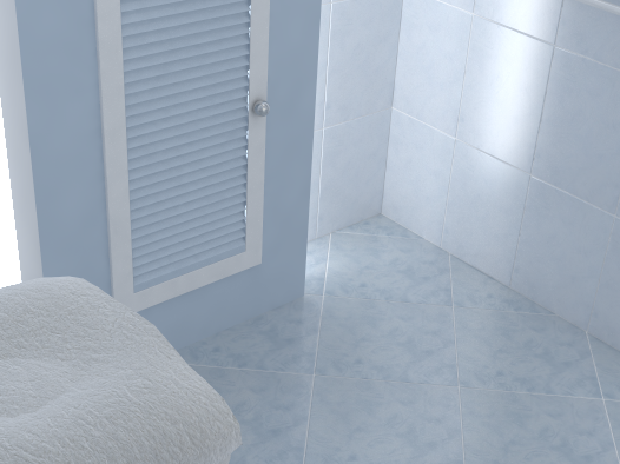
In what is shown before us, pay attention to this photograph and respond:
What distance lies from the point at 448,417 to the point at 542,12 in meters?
0.95

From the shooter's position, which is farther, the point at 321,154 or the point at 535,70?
the point at 321,154

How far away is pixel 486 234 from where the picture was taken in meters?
2.76

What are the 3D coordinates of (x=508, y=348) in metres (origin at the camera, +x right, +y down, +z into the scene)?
(0.48, 0.28, 2.51)

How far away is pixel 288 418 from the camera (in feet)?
7.35

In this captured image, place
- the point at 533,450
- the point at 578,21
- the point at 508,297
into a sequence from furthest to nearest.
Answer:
the point at 508,297 → the point at 578,21 → the point at 533,450

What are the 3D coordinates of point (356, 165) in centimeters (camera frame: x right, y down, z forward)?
(13, -18, 290)

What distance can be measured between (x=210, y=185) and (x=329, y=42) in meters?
0.57

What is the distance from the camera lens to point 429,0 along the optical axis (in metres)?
2.67

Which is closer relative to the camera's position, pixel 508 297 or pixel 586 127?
pixel 586 127

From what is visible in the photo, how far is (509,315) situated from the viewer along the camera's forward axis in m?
2.63

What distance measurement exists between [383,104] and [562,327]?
78 cm

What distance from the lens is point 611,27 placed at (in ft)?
7.49

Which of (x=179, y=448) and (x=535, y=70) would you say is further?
(x=535, y=70)

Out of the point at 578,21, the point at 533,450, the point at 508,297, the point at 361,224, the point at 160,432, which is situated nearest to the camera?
the point at 160,432

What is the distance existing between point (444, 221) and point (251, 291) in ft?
2.09

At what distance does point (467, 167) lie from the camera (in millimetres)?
2739

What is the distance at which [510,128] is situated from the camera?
259 cm

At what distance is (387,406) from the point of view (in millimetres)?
2291

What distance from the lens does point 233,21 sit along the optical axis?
214 cm

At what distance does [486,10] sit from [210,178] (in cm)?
81

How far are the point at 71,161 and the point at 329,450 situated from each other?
0.78 metres

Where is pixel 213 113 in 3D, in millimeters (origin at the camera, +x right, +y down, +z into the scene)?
(-199, -246, 2204)
